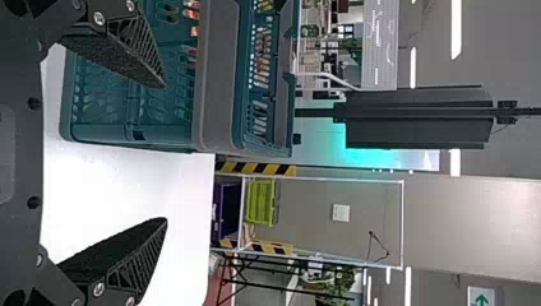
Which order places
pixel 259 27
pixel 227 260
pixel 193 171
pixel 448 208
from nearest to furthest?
1. pixel 259 27
2. pixel 193 171
3. pixel 448 208
4. pixel 227 260

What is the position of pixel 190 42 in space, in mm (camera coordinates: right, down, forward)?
(-97, -127, 320)

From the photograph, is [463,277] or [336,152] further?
[463,277]

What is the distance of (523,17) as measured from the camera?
2.617 meters

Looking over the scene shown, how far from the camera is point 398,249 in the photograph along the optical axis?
2.034 meters

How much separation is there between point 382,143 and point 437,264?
1.104 metres

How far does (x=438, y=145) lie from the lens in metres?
1.474

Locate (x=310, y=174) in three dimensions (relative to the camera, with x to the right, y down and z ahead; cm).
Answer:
(29.2, 18.1, 225.3)

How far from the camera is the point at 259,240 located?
7.385 feet

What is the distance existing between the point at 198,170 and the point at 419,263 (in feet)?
6.366

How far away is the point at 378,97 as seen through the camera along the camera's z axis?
59.12 inches

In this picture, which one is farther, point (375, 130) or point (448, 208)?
point (448, 208)

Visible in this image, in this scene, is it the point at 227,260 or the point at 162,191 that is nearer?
the point at 162,191

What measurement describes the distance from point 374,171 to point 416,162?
0.330 meters

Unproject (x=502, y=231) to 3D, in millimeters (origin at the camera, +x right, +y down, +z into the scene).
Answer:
(1552, 544, 1874)

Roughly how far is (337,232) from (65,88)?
2.069 metres

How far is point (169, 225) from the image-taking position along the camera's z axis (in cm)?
58.3

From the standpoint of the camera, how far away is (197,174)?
685 millimetres

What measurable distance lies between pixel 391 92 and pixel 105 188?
1474 mm

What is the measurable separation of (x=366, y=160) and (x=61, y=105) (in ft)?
6.803

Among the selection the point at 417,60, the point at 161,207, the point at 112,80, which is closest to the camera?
the point at 112,80

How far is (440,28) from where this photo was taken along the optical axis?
4.334 metres

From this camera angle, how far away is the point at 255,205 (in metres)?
2.003
